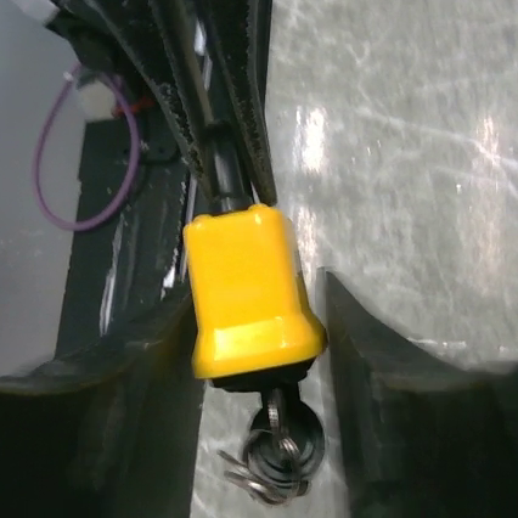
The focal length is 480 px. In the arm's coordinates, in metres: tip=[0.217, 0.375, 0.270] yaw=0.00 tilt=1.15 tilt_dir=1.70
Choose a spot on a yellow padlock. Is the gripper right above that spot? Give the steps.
Yellow padlock: at (257, 324)
Where the gripper would land: (264, 282)
Gap right in the picture ≈ 0.013 m
Gap up in the picture ≈ -0.016 m
Picture right, in the arm's axes = (cos(yaw), sin(yaw)) = (cos(0.00), sin(0.00)) = (1.000, 0.000)
Picture up, in the arm's axes = (-sin(yaw), cos(yaw)) = (0.000, 1.000)
Move = gap right × picture right + gap up × picture up = 0.013 × (1.000, 0.000) + (-0.016) × (0.000, 1.000) = (0.013, -0.016) m
Goal = tip + move = (0.217, 0.375) + (0.013, -0.016) = (0.230, 0.359) m
Distance to move = √(0.013² + (-0.016)²) = 0.021 m
Lined up (within 0.02 m)? 0.021 ≥ 0.02, so no
